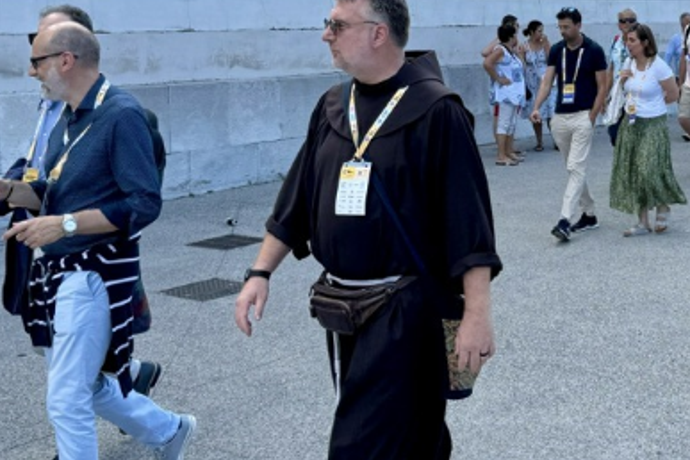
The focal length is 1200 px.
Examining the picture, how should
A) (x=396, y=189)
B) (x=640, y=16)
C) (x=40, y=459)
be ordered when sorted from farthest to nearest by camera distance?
1. (x=640, y=16)
2. (x=40, y=459)
3. (x=396, y=189)

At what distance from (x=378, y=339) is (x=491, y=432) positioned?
1.71m

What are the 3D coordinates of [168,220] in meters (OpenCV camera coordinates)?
(-1.47, -0.10, 10.57)

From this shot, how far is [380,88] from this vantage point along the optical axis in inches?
134

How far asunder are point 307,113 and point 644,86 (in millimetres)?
4628

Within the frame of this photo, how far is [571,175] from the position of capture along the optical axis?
910cm

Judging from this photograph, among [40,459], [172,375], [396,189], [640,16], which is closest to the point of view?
[396,189]

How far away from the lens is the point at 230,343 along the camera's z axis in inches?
255

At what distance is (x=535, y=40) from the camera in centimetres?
1488

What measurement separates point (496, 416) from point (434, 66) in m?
2.06

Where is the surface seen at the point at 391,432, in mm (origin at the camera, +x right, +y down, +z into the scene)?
(132, 549, 3355)

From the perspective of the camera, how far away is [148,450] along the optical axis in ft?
16.1

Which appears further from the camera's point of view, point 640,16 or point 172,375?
point 640,16

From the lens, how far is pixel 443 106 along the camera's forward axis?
3320mm

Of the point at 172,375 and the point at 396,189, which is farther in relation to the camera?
the point at 172,375

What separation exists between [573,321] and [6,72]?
5.80 meters

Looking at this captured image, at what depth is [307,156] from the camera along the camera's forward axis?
11.7 ft

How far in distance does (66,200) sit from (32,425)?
161cm

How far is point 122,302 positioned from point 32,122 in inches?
257

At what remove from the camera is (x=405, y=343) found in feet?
10.9

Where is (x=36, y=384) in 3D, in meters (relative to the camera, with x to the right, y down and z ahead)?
(-1.40, 0.70, 5.90)

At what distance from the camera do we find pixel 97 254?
4.09 m
